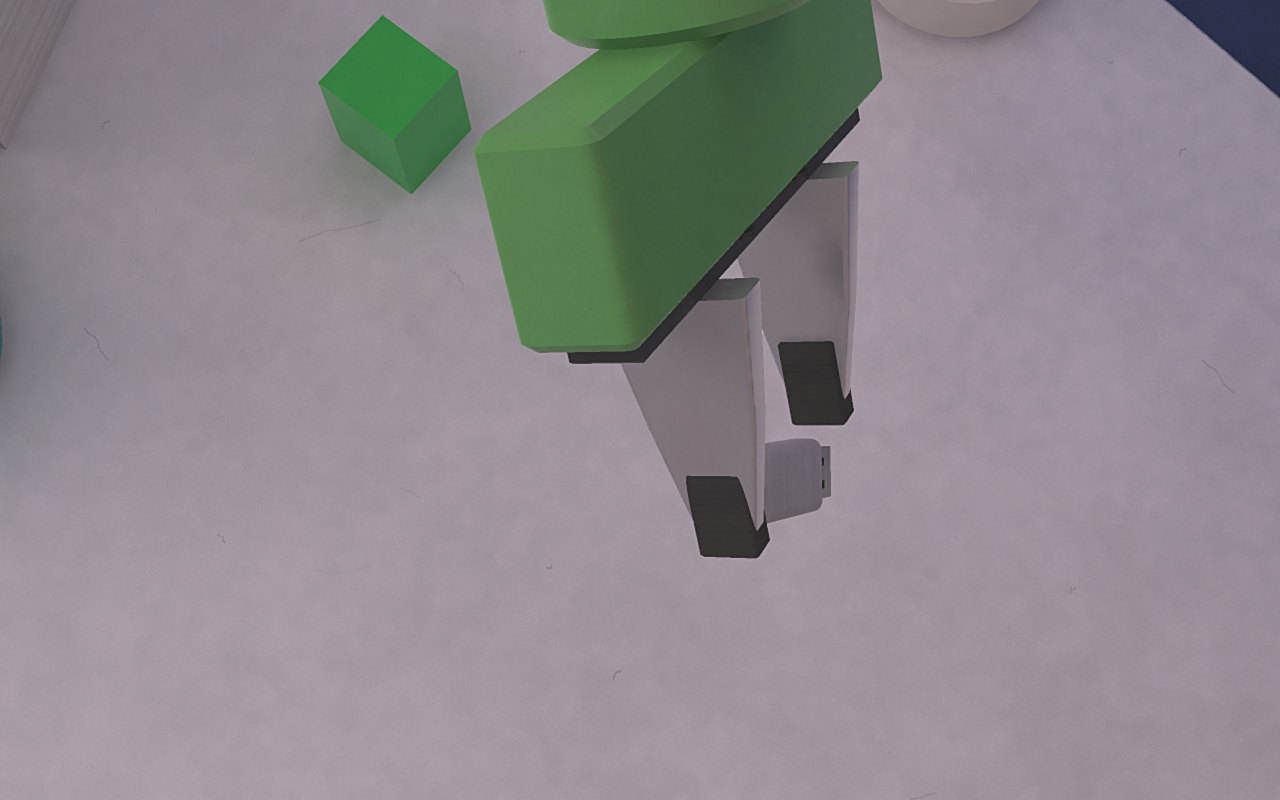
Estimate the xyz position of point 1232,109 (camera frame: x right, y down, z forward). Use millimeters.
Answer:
(240, -118, 752)

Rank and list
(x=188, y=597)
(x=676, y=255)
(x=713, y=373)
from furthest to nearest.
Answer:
(x=188, y=597)
(x=713, y=373)
(x=676, y=255)

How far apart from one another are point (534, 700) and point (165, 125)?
282 millimetres

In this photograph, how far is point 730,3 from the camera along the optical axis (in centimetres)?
34.4

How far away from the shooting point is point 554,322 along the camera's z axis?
32.5 cm

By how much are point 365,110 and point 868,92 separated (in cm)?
31.7

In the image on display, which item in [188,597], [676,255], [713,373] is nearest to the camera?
[676,255]

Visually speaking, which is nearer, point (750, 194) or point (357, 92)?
point (750, 194)

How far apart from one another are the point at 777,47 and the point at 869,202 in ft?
1.210

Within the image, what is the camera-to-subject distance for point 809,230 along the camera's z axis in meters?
0.415

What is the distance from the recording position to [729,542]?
0.385 metres

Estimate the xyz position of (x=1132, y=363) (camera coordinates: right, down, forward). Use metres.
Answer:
(0.191, -0.014, 0.719)

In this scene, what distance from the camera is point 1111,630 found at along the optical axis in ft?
2.255

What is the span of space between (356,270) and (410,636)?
0.150 metres

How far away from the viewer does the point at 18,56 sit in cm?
74.3

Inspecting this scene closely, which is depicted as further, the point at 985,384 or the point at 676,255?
the point at 985,384

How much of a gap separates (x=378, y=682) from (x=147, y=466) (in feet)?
0.410

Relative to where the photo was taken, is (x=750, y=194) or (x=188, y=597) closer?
(x=750, y=194)

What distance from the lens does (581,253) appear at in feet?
1.037

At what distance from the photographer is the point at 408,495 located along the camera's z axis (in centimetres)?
70.9

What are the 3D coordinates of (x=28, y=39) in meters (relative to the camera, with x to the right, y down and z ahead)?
(-0.246, -0.145, 0.747)

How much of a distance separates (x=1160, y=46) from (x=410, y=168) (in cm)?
31.0

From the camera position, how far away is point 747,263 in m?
0.425
